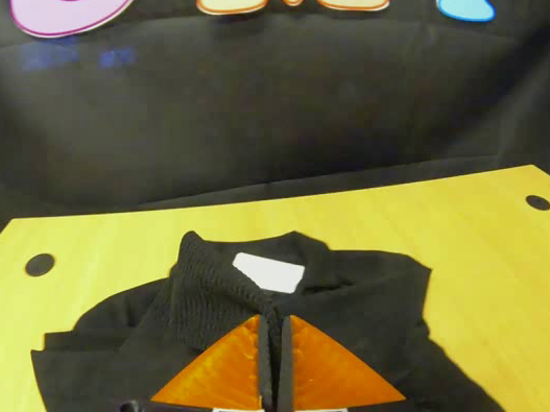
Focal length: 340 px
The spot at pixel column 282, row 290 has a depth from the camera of 35.3 centimetres.
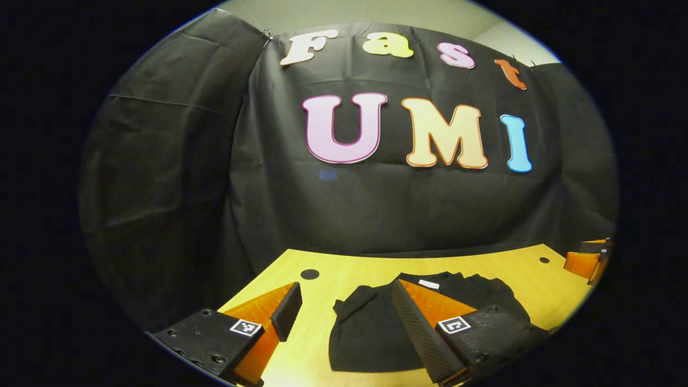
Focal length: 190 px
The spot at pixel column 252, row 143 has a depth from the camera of 69.0 centimetres.
